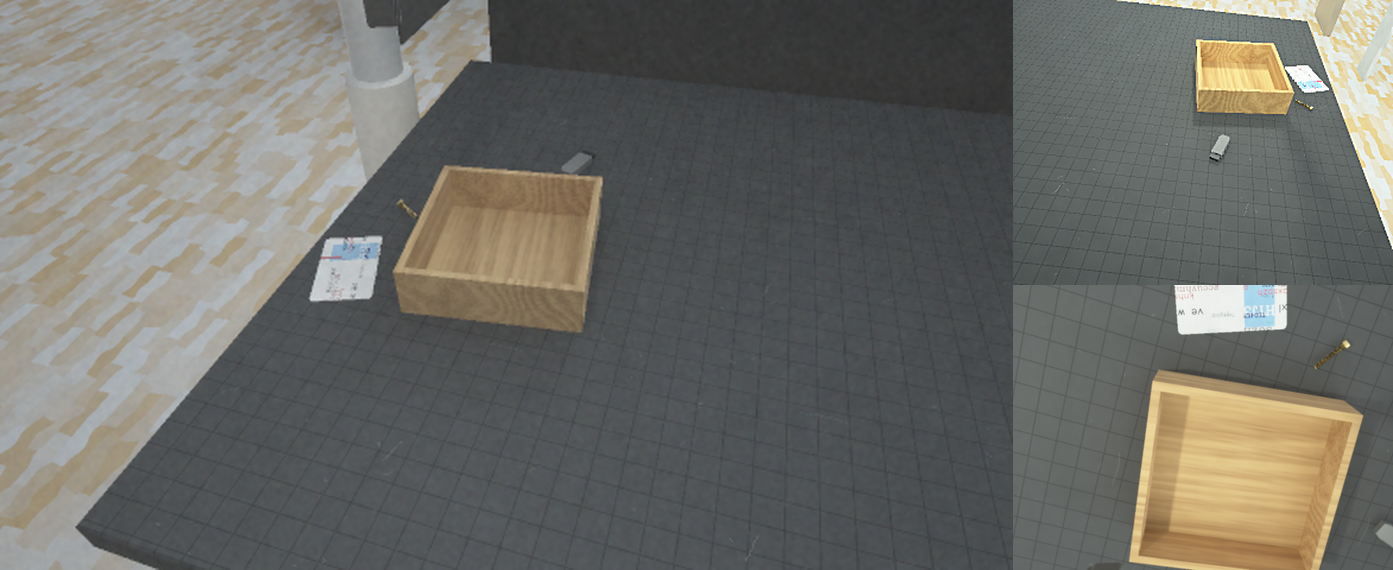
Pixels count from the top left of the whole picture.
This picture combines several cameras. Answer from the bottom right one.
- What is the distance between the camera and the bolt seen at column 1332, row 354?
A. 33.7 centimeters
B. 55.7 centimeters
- A.
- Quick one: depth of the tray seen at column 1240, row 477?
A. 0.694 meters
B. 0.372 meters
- B.
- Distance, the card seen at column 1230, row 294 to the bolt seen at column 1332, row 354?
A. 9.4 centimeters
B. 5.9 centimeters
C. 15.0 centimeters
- A.
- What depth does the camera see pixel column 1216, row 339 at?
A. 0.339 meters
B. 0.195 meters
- A.
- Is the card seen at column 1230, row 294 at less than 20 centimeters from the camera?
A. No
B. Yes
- A.
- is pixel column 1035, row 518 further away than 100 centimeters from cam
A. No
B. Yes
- A.
